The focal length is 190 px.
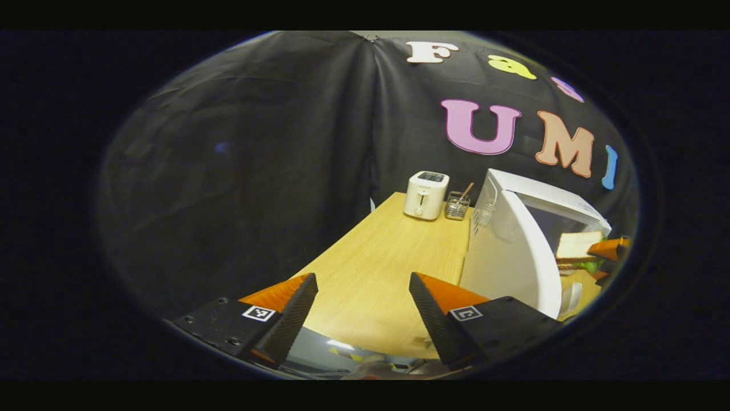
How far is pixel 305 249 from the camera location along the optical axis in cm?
63.4

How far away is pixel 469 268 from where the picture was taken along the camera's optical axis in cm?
33.6

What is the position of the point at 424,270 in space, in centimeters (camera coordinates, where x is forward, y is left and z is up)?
(39.2, -14.0, -16.5)

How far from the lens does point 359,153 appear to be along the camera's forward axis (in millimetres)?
723

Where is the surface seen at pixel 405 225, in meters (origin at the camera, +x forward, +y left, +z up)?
(0.571, -0.130, -0.060)

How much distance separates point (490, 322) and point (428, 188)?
513mm

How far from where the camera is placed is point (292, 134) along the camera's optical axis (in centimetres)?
45.1

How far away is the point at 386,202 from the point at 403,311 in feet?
1.628

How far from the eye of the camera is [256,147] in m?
0.382

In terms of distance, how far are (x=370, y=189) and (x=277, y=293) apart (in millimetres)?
809

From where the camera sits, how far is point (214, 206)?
0.331 m

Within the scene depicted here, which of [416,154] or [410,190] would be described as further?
[416,154]

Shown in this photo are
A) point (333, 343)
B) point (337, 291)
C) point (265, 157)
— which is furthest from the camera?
point (265, 157)

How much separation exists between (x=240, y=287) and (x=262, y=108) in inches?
23.41

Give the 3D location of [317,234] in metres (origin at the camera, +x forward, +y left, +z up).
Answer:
(0.664, 0.176, -0.112)

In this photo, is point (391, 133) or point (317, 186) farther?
point (391, 133)

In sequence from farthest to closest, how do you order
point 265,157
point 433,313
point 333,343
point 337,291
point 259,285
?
point 259,285, point 265,157, point 337,291, point 333,343, point 433,313

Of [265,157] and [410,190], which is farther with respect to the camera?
[410,190]

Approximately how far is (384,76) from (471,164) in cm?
56.5

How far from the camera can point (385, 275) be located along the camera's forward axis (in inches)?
14.99

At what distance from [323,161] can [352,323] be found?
526mm

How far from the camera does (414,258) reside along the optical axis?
43.2 cm

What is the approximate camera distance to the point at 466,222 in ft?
1.903
